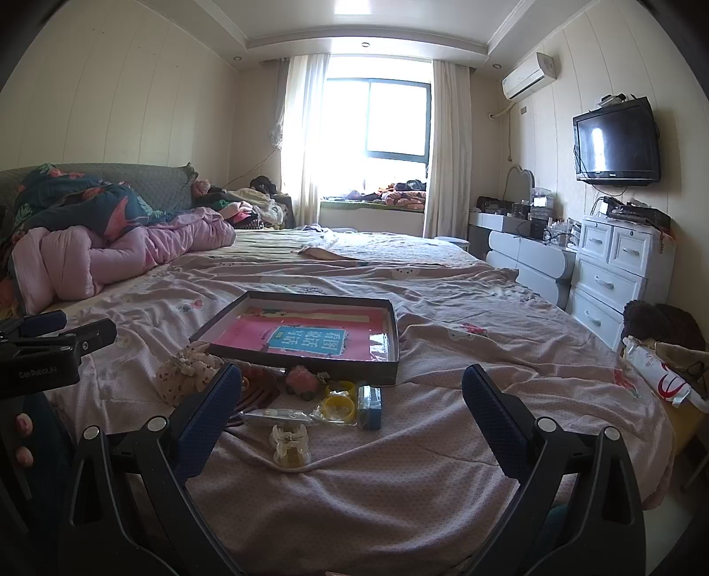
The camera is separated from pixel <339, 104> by 3.0 m.
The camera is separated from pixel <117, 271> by 0.7 m.
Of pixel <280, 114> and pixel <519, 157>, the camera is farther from pixel <280, 114>.
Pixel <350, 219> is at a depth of 3.1 m.
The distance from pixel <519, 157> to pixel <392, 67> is 1.9 m.
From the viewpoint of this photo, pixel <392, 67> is 2.5 m away.
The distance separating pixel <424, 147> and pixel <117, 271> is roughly 3.5 m.
